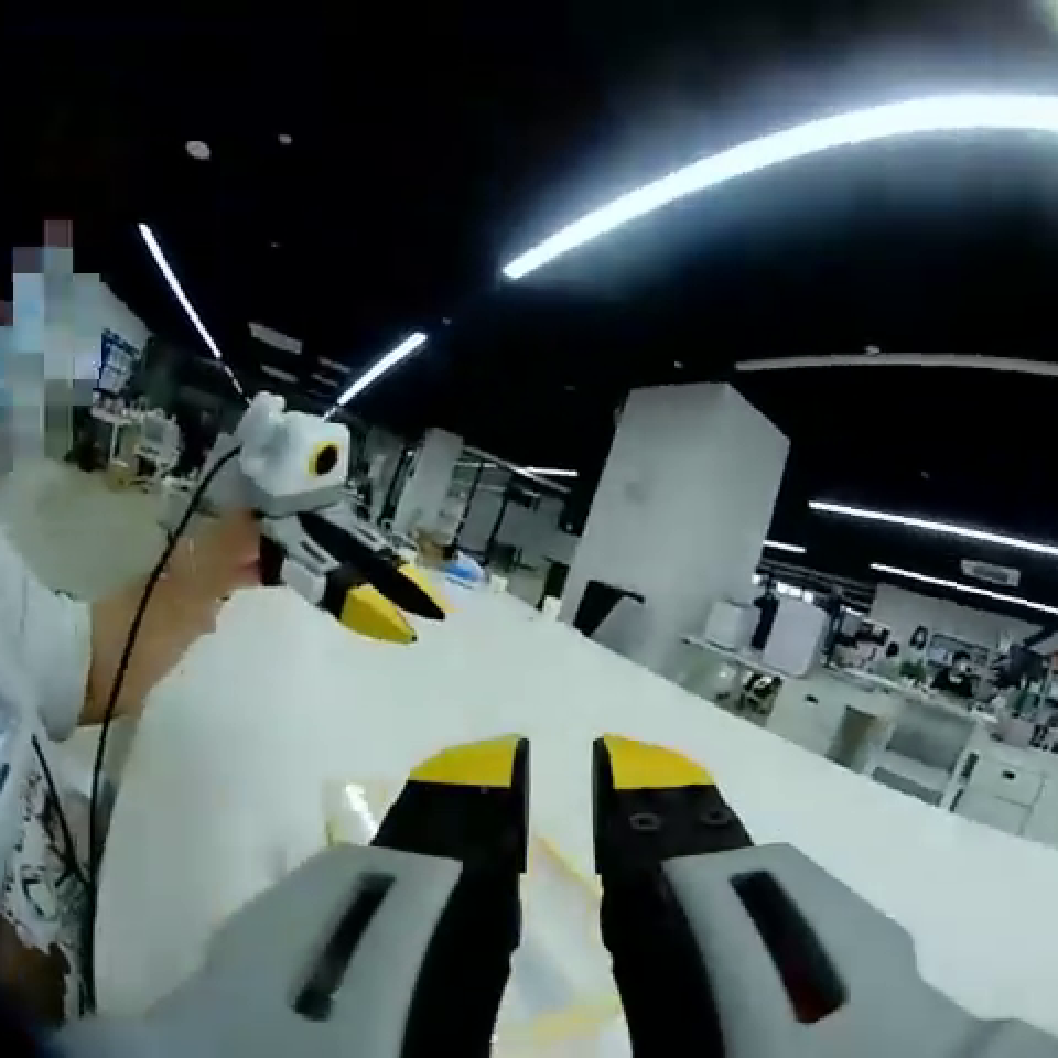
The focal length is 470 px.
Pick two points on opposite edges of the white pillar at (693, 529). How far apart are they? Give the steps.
Real span ~ 149.9 cm
Edge pixels: (593, 498), (761, 551)
Apparent span = sqrt((761 - 593)**2 + (551 - 498)**2) = 176 px
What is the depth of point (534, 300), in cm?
312.0
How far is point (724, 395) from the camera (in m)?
3.230
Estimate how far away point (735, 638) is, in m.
2.729
